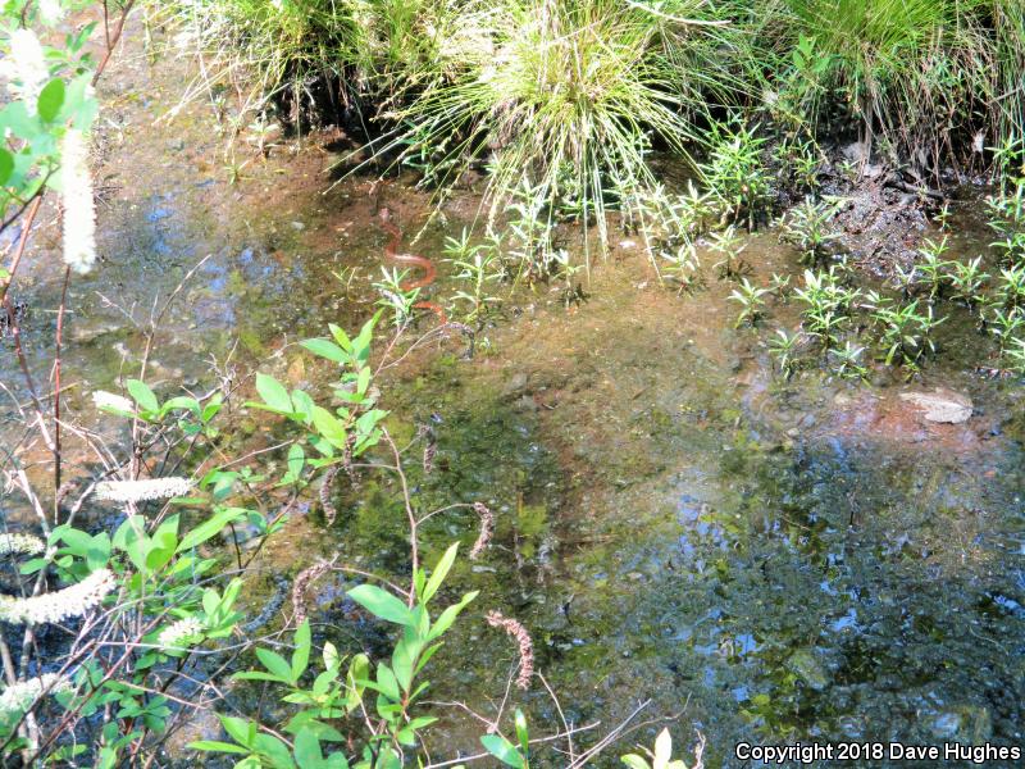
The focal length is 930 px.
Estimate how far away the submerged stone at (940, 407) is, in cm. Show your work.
Edges: (902, 402), (972, 404)
Actual size ≈ 22.5 cm
Size in the image = √((972 - 902)² + (404 - 402)²) = 70 px
Distance from the camera = focal length · actual size / size in the image = 930 · 22.5 / 70 = 298.9 cm
